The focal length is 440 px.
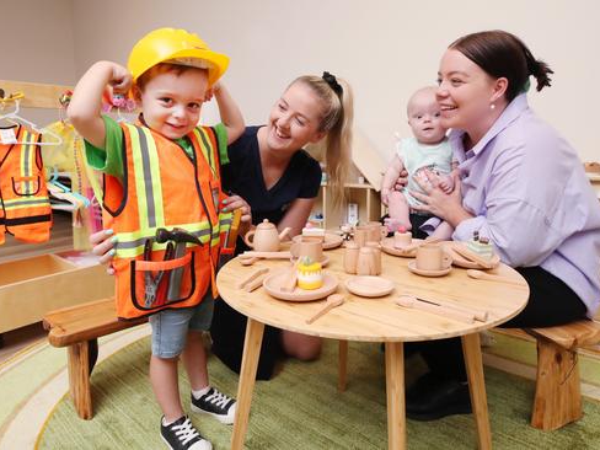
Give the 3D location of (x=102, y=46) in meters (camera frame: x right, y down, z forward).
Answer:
(-2.48, -2.25, 5.62)

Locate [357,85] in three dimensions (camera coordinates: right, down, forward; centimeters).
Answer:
(42, -101, 317)

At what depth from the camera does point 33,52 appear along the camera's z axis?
589 cm

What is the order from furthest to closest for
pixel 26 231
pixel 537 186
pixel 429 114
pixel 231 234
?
1. pixel 26 231
2. pixel 429 114
3. pixel 231 234
4. pixel 537 186

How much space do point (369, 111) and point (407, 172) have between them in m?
1.26

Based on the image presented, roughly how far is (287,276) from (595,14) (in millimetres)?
2200

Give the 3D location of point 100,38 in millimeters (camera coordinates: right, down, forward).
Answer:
(-2517, -2353, 5633)

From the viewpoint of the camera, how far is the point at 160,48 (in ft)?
3.92

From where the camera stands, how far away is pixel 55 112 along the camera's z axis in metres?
6.22

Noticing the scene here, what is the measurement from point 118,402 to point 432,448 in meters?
1.20

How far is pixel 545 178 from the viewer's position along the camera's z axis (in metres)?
1.31

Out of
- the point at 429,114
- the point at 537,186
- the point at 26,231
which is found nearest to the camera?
the point at 537,186

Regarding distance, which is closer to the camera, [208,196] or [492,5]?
[208,196]

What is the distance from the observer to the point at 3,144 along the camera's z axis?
92.9 inches

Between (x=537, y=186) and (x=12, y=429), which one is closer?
(x=537, y=186)

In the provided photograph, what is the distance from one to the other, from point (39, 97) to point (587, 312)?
9.49 ft

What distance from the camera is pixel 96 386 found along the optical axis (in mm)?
1877

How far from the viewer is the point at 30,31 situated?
585 centimetres

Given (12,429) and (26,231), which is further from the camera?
(26,231)

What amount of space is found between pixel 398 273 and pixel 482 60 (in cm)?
78

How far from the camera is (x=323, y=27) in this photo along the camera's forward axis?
3.25m

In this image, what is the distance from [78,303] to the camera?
2.50 metres

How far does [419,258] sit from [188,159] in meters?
0.75
